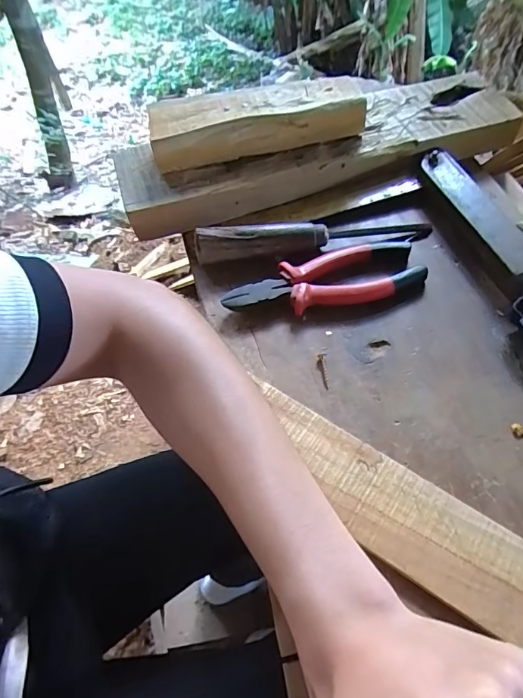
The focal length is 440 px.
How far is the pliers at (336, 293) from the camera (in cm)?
40.5
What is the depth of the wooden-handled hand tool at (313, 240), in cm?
42.3
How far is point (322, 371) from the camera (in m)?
0.359
